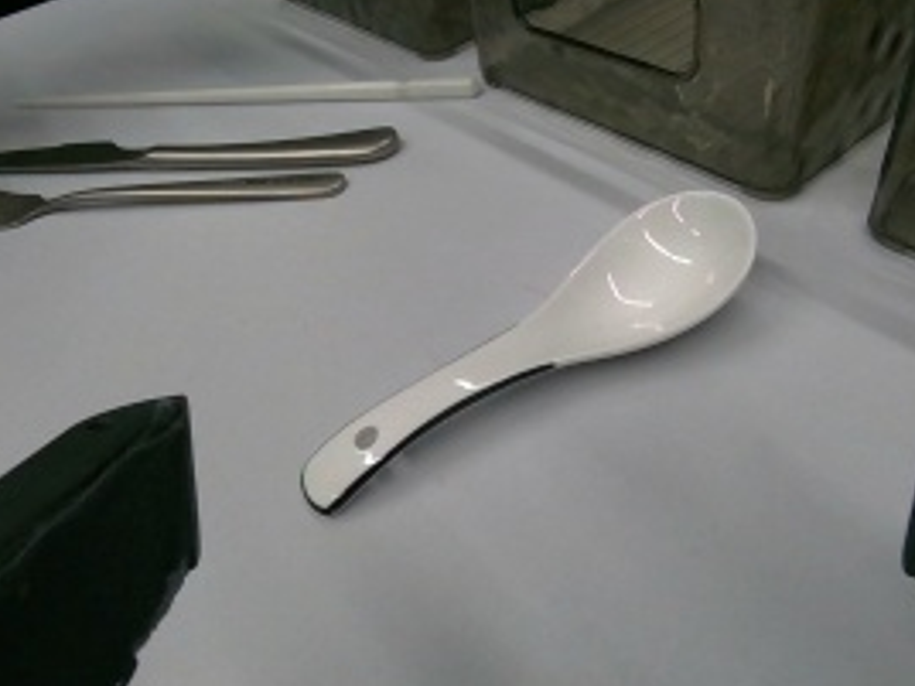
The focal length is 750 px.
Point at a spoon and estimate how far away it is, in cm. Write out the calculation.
Location: (657, 274)
Edge pixels: (311, 504), (746, 214)
Span in the image = sqrt((746 - 311)^2 + (504 - 214)^2) = 523 px
True span ≈ 13.3 cm
Distance from the camera = focal length * true span / span in the image = 750 * 13.3 / 523 = 19.1 cm
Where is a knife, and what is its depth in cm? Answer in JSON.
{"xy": [349, 148], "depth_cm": 28.7}
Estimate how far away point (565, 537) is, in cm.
16.4
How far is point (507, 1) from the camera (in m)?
0.274
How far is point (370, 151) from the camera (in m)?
0.284
